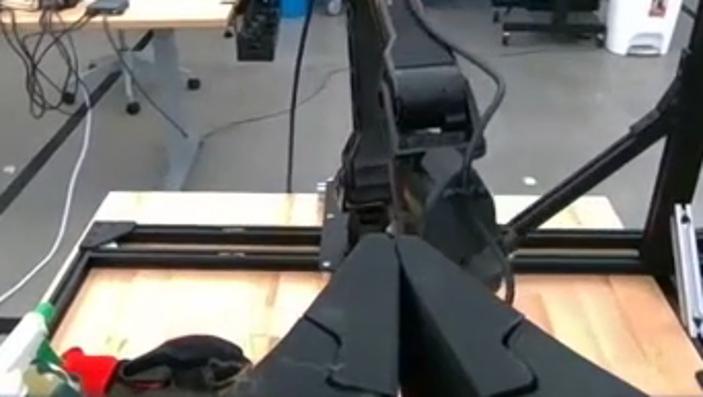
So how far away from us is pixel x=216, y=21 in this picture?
203.3 centimeters
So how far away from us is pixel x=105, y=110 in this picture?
327.2 centimeters
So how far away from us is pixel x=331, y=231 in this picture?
90.2 centimeters
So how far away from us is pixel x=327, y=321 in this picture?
7.5 centimeters
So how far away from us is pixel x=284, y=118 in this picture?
323.0 centimeters
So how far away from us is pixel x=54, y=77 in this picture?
333.7 centimeters
